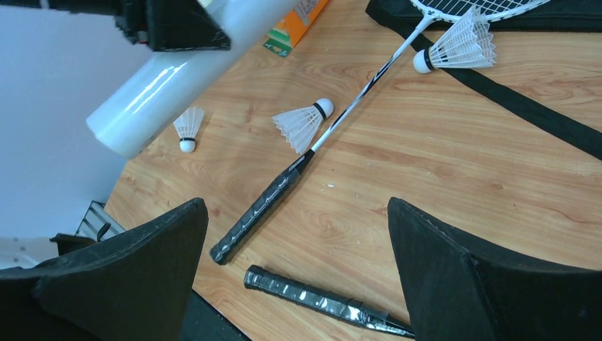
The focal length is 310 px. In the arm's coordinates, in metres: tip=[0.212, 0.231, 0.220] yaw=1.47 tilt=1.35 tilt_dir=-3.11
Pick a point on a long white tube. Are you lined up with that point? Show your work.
Long white tube: pixel (172, 79)
Spot straight below the gripper: (401, 259)
Gap right in the picture ≈ -0.159 m
Gap up in the picture ≈ 0.170 m
Picture right, in the arm's axes = (cos(yaw), sin(yaw)) = (cos(1.47), sin(1.47)) = (0.101, 0.995)
Picture up, in the arm's axes = (-sin(yaw), cos(yaw)) = (-0.995, 0.101)
Move = gap right · picture right + gap up · picture up = -0.159 · (0.101, 0.995) + 0.170 · (-0.995, 0.101) = (-0.185, -0.141) m
New position = tip + move = (0.212, 0.231) + (-0.185, -0.141) = (0.027, 0.090) m
Distance to move = √((-0.185)² + (-0.141)²) = 0.233 m
Lined up (within 0.02 m)? 0.233 ≥ 0.02, so no
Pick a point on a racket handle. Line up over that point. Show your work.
Racket handle: pixel (222, 251)
Spot straight below the gripper: (401, 259)
Gap right in the picture ≈ -0.230 m
Gap up in the picture ≈ 0.026 m
Picture right, in the arm's axes = (cos(yaw), sin(yaw)) = (cos(1.47), sin(1.47)) = (0.101, 0.995)
Picture up, in the arm's axes = (-sin(yaw), cos(yaw)) = (-0.995, 0.101)
Move = gap right · picture right + gap up · picture up = -0.230 · (0.101, 0.995) + 0.026 · (-0.995, 0.101) = (-0.049, -0.226) m
New position = tip + move = (0.212, 0.231) + (-0.049, -0.226) = (0.163, 0.005) m
Distance to move = √((-0.049)² + (-0.226)²) = 0.231 m
Lined up before moving (within 0.02 m)? 0.231 ≥ 0.02, so no
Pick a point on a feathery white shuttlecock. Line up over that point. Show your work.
Feathery white shuttlecock: pixel (297, 122)
Spot straight below the gripper: (401, 259)
Gap right in the picture ≈ -0.093 m
Gap up in the picture ≈ 0.171 m
Picture right, in the arm's axes = (cos(yaw), sin(yaw)) = (cos(1.47), sin(1.47)) = (0.101, 0.995)
Picture up, in the arm's axes = (-sin(yaw), cos(yaw)) = (-0.995, 0.101)
Move = gap right · picture right + gap up · picture up = -0.093 · (0.101, 0.995) + 0.171 · (-0.995, 0.101) = (-0.180, -0.075) m
New position = tip + move = (0.212, 0.231) + (-0.180, -0.075) = (0.032, 0.156) m
Distance to move = √((-0.180)² + (-0.075)²) = 0.195 m
Lined up before moving (within 0.02 m)? 0.195 ≥ 0.02, so no
